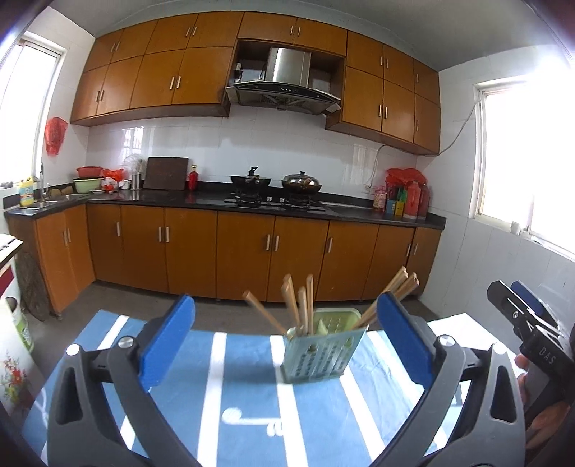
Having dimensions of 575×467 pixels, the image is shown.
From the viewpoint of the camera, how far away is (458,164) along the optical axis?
4.825ft

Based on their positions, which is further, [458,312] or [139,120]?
[139,120]

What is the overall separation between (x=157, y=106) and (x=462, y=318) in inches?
86.22

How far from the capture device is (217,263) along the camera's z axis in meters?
1.460

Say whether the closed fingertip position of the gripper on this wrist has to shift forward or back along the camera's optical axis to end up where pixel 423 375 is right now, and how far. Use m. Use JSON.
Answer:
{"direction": "back", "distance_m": 0.072}

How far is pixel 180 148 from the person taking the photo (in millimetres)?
1712

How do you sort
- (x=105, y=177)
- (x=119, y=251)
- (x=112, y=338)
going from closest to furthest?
(x=112, y=338) → (x=119, y=251) → (x=105, y=177)

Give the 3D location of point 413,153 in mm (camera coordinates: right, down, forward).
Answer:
(1388, -883, 2022)

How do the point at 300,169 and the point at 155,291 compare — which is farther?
the point at 300,169

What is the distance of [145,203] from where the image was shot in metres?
1.264

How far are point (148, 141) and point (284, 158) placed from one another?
1.306 meters

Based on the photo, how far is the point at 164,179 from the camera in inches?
66.37

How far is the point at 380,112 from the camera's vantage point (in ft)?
4.981

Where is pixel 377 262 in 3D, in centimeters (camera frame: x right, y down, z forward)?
(72.8, 22.1, 164.9)

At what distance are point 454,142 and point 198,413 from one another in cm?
239.1

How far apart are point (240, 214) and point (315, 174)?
89.9cm

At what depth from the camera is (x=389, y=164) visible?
2030 mm

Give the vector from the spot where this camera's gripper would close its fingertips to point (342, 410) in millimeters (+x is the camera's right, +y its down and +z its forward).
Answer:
(99, 279, 161)

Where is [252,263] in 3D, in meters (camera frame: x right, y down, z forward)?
(-0.235, 0.198, 1.497)

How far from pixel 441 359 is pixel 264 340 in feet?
1.530

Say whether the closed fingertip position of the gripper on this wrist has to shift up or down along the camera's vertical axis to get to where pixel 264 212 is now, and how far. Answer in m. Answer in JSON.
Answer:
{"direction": "up", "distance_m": 0.177}

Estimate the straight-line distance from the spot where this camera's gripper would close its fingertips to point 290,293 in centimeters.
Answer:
12.2

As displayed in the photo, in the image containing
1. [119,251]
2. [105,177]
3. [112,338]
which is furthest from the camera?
[105,177]

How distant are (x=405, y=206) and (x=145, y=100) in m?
2.433

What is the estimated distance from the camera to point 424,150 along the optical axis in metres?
1.740

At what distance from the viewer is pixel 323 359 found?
0.344 metres

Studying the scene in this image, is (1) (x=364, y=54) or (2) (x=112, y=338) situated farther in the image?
(1) (x=364, y=54)
